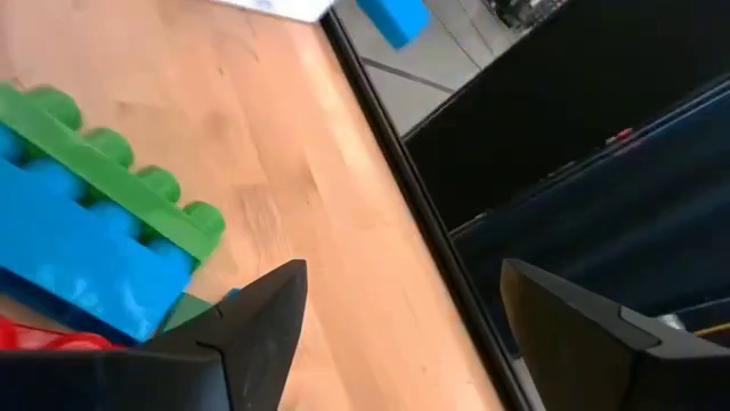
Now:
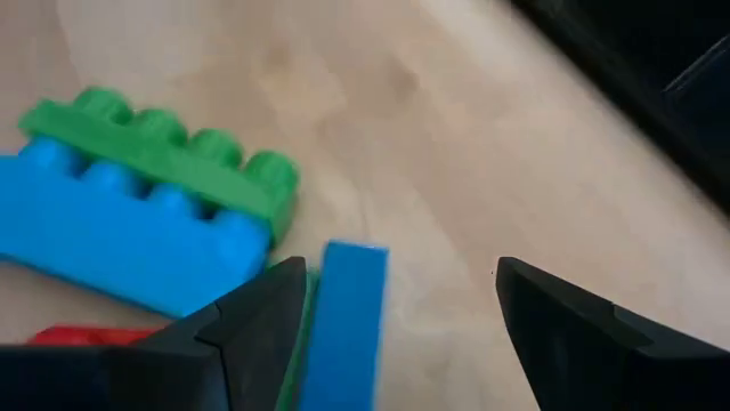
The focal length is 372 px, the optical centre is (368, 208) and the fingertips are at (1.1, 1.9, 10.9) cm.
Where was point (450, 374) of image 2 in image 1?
out of view
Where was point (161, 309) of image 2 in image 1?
[102, 319]
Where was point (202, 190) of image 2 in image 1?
[146, 217]
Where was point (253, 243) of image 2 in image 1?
[184, 276]
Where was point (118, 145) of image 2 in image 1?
[72, 153]
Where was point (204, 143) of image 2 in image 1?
[152, 176]
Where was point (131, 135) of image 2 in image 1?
[86, 147]
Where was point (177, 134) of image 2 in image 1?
[126, 158]
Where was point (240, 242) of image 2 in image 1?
[172, 272]
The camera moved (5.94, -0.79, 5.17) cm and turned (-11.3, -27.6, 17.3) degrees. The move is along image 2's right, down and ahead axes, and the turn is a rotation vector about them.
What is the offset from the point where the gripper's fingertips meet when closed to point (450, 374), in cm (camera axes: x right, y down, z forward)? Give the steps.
Match in image 1: out of view, so can't triangulate
Estimated depth ≈ 16.7 cm
Right of the camera = (x - centre x) * depth / focal length = (450 - 368) * 16.7 / 372 = 3.7 cm
Down from the camera = (y - centre y) * depth / focal length = (374 - 208) * 16.7 / 372 = 7.5 cm
From the fingertips = (right, down, depth) - fingertips = (3.7, 7.5, 16.7) - (1.1, 1.9, 10.9) = (2.6, 5.6, 5.8) cm
Would closing now pinch that exact spot? no
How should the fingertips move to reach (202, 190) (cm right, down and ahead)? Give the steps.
Match in image 1: (146, 217)
Lens distortion: small
With the camera's turn undone = (146, 217) rotated by (11.3, 27.6, -17.3) degrees = (345, 179)
Disparity in x = 345 - 202 = 143 px
Pixels from centre = 345 - 368 = -23 px
Depth = (focal length * move right - pixels from centre * move ahead) / disparity = (372 * 5.94 - (-23) * 5.17) / 143 = (2209.68 - (-118.91)) / 143 = 2328.59 / 143 = 16.3 cm
Right of the camera = (x - centre x) * depth / focal length = (202 - 368) * 16.3 / 372 = -7.3 cm
Down from the camera = (y - centre y) * depth / focal length = (190 - 208) * 16.3 / 372 = -0.8 cm
From the fingertips = (right, down, depth) - fingertips = (-7.3, -0.8, 16.3) - (1.1, 1.9, 10.9) = (-8.4, -2.7, 5.4) cm
Would closing now pinch that exact spot? no
